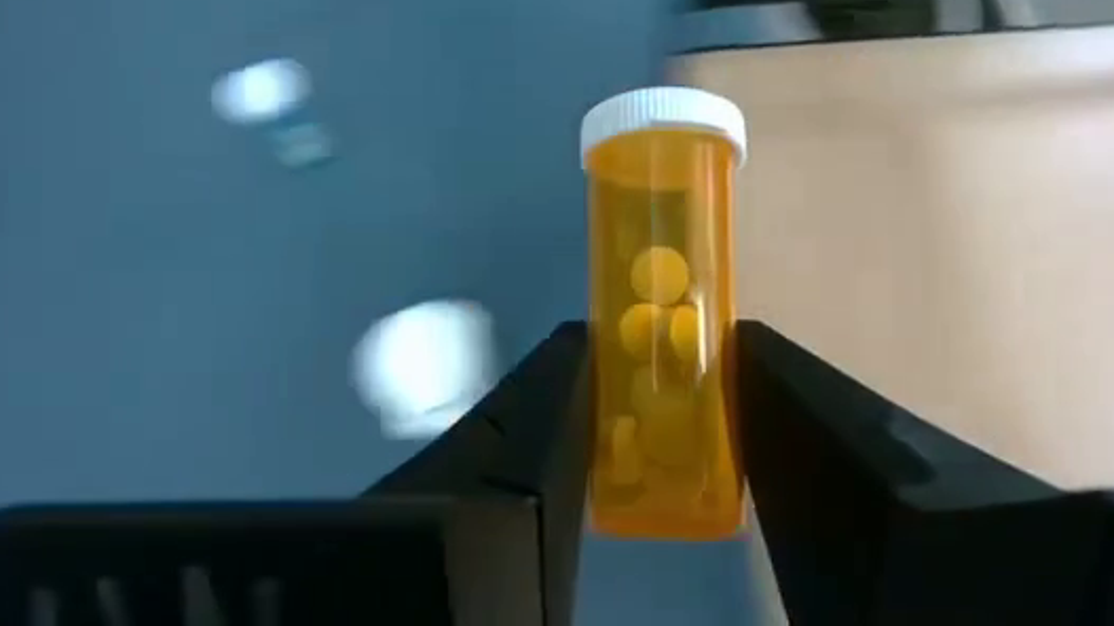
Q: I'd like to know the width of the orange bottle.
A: 0.021 m
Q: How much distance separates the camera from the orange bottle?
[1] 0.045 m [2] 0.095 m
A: 2
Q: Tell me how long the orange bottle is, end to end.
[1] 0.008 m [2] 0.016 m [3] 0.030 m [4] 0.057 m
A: 4
